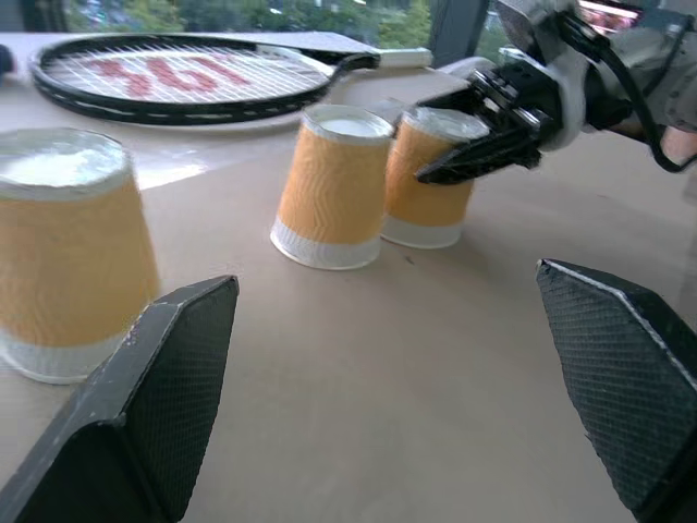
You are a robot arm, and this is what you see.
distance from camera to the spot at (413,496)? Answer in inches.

Somewhere near 6.2 in.

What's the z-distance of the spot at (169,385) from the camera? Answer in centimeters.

6.7 cm or so.

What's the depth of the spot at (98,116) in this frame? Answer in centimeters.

Close to 37.0 cm.

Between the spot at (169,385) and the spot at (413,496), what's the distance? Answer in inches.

About 4.8 in.

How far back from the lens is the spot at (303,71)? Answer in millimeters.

573 mm from the camera.

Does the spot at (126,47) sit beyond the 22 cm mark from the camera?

yes

